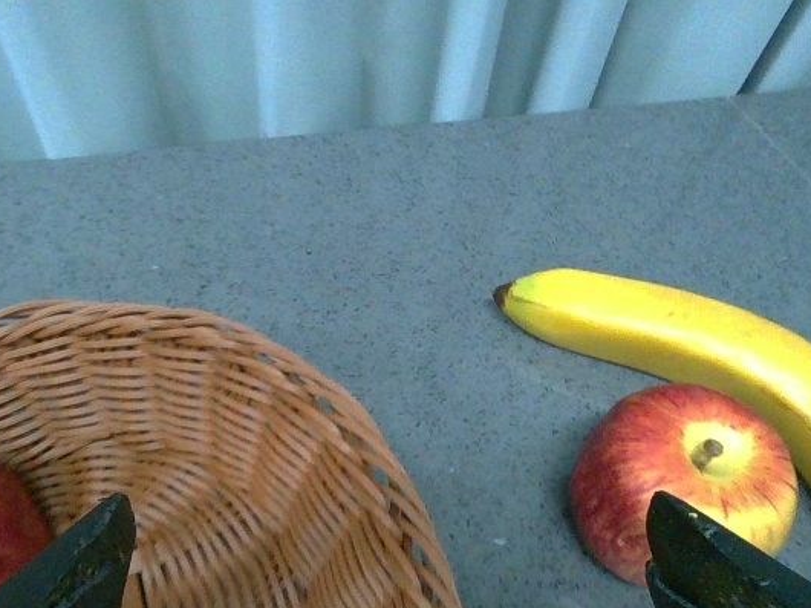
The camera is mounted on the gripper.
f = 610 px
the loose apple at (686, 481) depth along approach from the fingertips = 3.0 in.
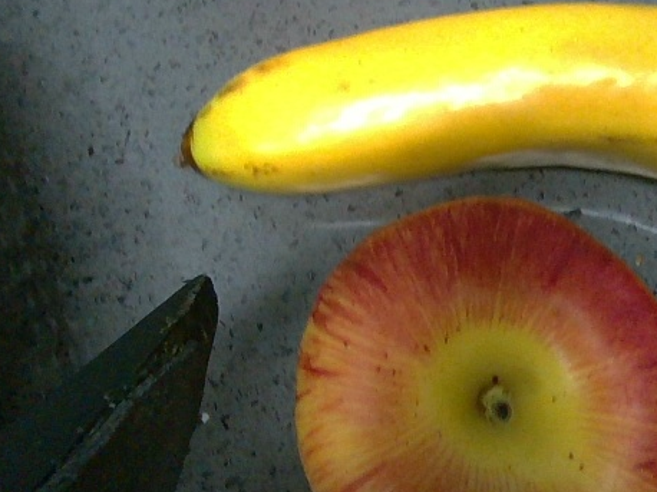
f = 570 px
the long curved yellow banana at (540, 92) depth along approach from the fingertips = 1.6 in.
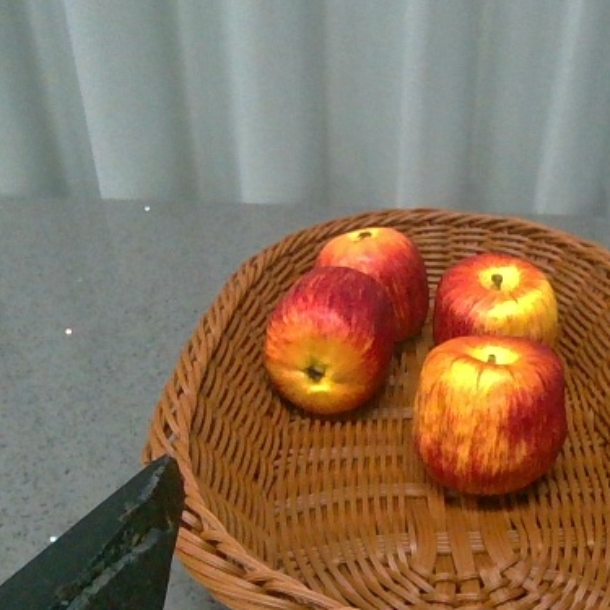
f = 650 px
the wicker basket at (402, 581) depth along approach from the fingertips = 3.6 in.
